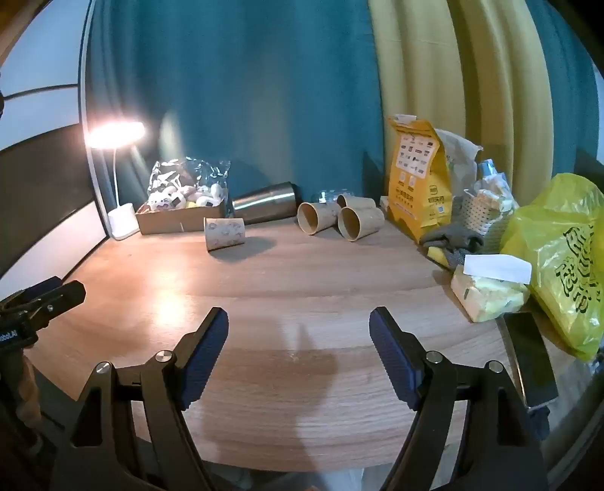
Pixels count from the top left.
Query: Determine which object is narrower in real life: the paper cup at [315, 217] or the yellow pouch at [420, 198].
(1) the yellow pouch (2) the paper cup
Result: 2
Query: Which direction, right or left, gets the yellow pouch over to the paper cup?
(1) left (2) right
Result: 1
